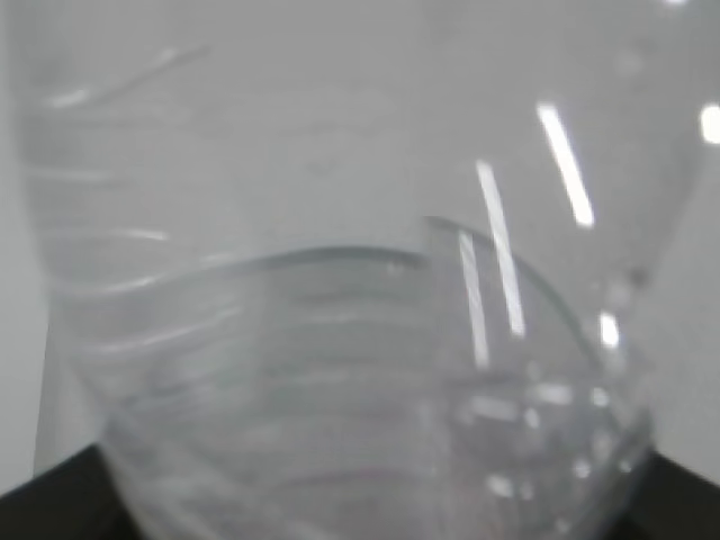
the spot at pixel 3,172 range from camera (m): 0.417
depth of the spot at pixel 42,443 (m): 0.429
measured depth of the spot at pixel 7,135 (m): 0.420
